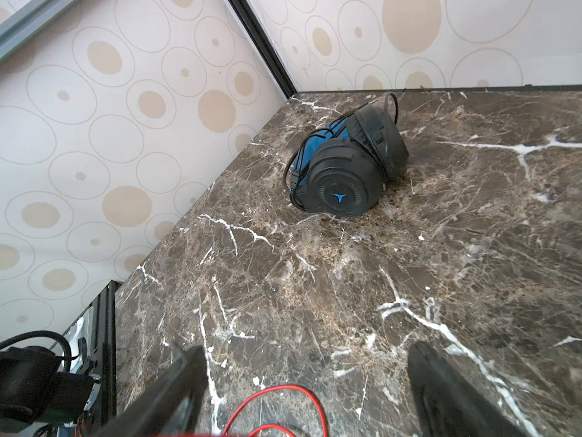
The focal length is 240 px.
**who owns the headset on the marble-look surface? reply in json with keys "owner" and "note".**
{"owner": null, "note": "can't tell from the photo"}

**How far away does the black headphones at x=346, y=170 sit from the point where this was shot? I need it in inches.**
~11.1 inches

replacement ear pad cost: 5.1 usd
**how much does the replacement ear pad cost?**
5.1 usd

**What's the camera's distance to the point at x=552, y=165? I need it in inches.**
~9.2 inches

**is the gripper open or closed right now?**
it's open, with a wide gap between the two fingers.

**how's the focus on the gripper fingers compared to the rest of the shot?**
fingers blurry, the rest fairly sharp

